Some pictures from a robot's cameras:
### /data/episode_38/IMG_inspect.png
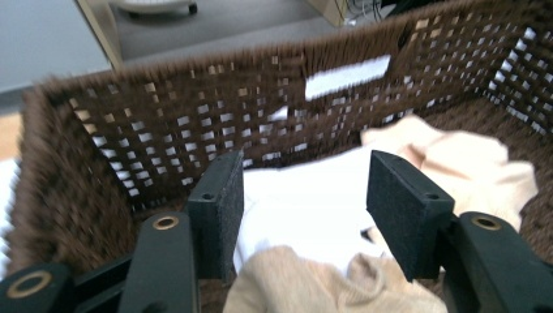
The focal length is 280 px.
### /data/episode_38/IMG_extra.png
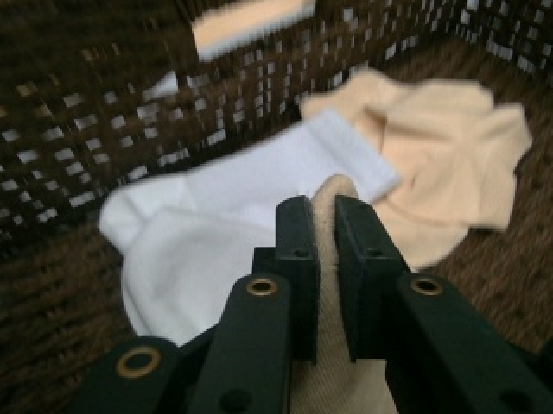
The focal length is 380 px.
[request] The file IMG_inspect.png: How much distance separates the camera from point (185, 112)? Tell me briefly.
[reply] Maybe 18.0 centimeters.
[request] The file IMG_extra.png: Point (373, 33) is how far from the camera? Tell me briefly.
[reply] About 24.8 centimeters.
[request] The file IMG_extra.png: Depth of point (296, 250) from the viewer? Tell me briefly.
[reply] Maybe 8.4 centimeters.
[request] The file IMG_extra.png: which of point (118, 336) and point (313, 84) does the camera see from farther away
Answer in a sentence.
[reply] Point (313, 84), it's more distant.
